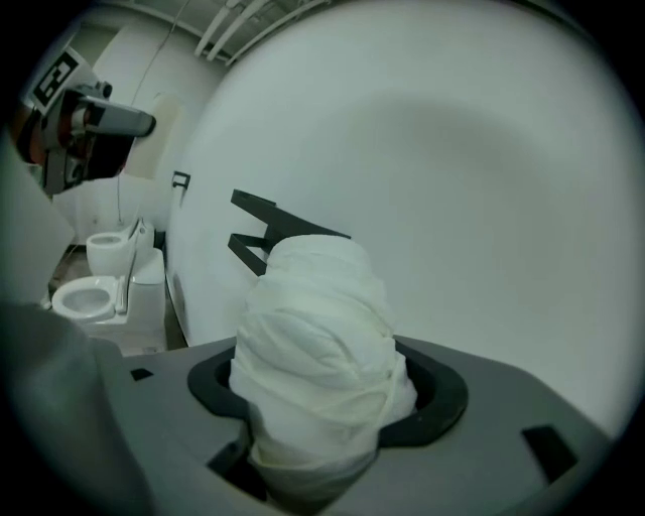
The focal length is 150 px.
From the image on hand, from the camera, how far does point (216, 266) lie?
0.436m

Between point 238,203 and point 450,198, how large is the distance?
10.81 inches

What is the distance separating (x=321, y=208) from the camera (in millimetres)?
225

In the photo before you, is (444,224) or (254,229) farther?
(254,229)

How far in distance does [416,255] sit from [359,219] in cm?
8.5

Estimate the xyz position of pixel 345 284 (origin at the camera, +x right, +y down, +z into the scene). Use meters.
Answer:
(0.011, 0.014, 0.079)

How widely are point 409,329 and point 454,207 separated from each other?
15.4cm

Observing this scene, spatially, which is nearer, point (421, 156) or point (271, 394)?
point (271, 394)

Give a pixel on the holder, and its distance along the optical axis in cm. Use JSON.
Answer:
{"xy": [282, 223], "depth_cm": 15.1}

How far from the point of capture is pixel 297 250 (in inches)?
3.57

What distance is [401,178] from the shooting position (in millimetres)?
166

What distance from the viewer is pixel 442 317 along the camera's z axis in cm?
14.4

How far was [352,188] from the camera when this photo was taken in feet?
0.656

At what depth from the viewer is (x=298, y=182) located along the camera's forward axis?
24.9 centimetres

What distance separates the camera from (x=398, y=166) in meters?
0.167

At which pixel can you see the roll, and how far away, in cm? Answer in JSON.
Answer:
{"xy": [316, 347], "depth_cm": 6.2}

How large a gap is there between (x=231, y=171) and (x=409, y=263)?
1.738ft

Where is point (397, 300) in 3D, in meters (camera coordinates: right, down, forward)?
(0.090, 0.053, 0.172)

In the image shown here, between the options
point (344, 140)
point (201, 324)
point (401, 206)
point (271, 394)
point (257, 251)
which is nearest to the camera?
point (271, 394)
